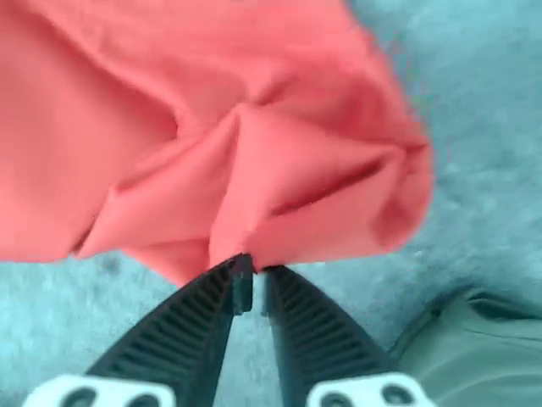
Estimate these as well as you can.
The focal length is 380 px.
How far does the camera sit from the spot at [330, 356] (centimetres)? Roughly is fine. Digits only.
9
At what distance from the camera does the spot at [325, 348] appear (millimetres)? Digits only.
91
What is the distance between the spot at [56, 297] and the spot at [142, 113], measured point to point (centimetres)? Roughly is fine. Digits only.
12
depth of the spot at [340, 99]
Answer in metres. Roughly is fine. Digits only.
0.15
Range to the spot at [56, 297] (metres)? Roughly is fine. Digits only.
0.21
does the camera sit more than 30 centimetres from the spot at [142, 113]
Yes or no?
no
